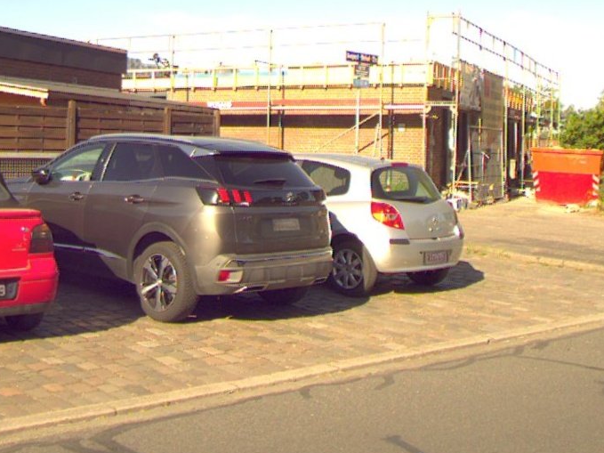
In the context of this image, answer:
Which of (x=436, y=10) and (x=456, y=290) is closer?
(x=456, y=290)

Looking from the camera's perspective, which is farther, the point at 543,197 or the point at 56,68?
the point at 543,197

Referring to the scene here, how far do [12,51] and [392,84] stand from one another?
10.3m

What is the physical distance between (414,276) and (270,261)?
3366mm

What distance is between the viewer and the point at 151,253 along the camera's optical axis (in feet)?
25.7

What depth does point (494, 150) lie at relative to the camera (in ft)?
98.8

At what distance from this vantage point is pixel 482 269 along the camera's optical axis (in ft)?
39.4

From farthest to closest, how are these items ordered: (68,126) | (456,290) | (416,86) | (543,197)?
1. (543,197)
2. (416,86)
3. (68,126)
4. (456,290)

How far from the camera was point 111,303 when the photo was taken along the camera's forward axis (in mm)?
8140

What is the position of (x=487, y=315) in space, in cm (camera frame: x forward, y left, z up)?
(885, -172, -80)

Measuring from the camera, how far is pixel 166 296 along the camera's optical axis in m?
7.93

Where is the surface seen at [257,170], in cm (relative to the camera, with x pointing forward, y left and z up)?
(788, 42, 48)

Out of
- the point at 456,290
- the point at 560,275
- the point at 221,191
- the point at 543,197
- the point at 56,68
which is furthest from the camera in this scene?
the point at 543,197

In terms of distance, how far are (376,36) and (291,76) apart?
2505 millimetres

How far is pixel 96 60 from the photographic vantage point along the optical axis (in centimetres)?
1963

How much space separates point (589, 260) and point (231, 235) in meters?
7.02

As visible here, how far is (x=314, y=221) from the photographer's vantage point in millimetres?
8358

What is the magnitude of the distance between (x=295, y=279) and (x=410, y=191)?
1815 mm

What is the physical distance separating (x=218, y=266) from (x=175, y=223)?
0.51 metres

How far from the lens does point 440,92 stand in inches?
1001

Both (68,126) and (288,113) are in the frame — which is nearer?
(68,126)

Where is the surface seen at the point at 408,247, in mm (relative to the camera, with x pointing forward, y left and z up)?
(9742, -1100, -202)

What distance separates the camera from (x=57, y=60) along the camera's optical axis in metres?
18.4
